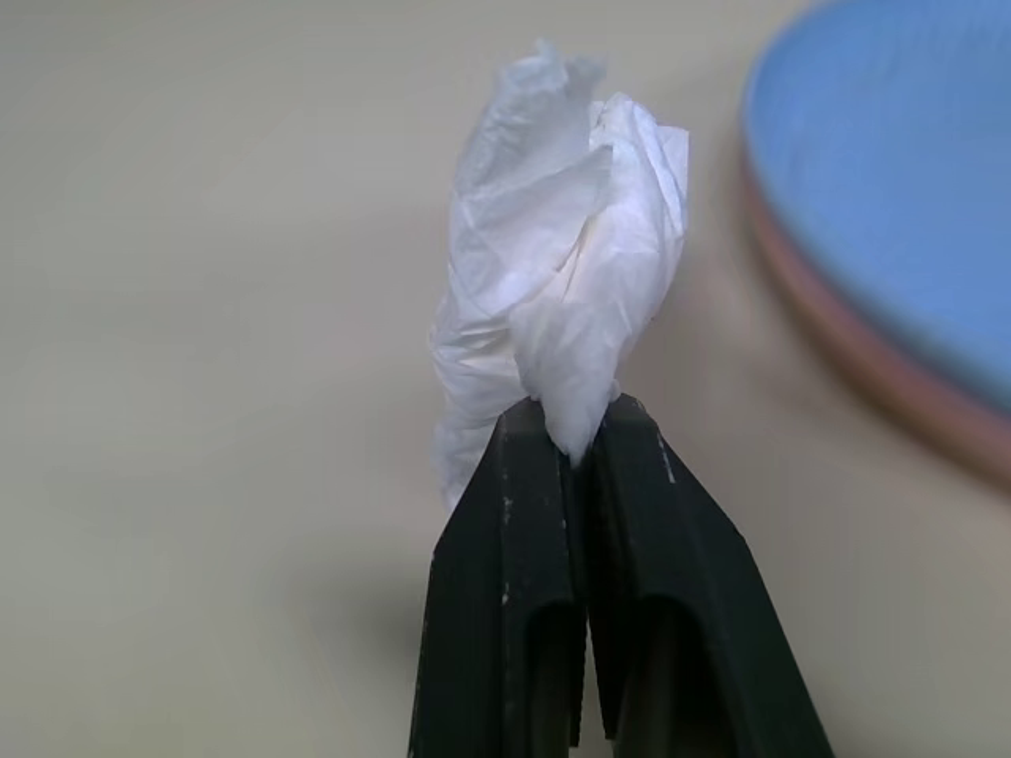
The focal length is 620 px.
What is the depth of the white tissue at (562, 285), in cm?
9.3
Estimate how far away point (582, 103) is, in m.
0.094
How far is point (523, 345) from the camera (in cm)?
8.8
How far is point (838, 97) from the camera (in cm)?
16.5
